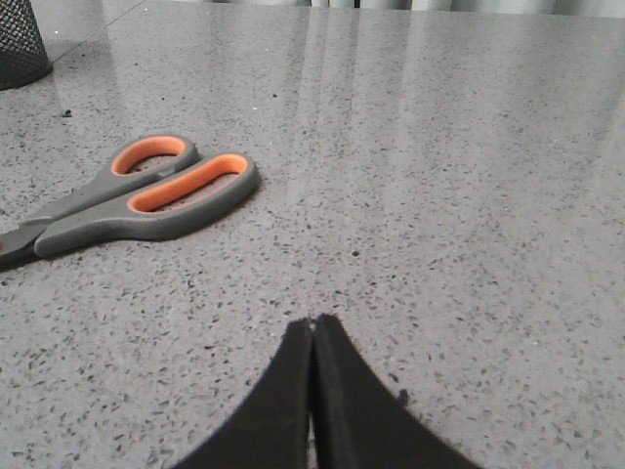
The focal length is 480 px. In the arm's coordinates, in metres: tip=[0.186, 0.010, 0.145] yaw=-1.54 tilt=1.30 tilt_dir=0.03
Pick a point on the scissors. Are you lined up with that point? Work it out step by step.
Scissors: at (115, 207)
Where the gripper would land if lowered straight down: (322, 438)
Offset right in the picture ≈ -0.085 m
Offset up in the picture ≈ 0.099 m
Picture right, in the arm's axes = (cos(yaw), sin(yaw)) = (cos(-1.54), sin(-1.54)) = (0.031, -1.000)
Picture up, in the arm's axes = (-sin(yaw), cos(yaw)) = (1.000, 0.031)
Move = offset right * picture right + offset up * picture up = -0.085 * (0.031, -1.000) + 0.099 * (1.000, 0.031) = (0.096, 0.088) m
Target = tip + move = (0.186, 0.010) + (0.096, 0.088) = (0.282, 0.098) m
Length of the move = sqrt(0.096^2 + 0.088^2) = 0.130 m
Lined up (within 0.02 m)? 0.130 >= 0.02, so no
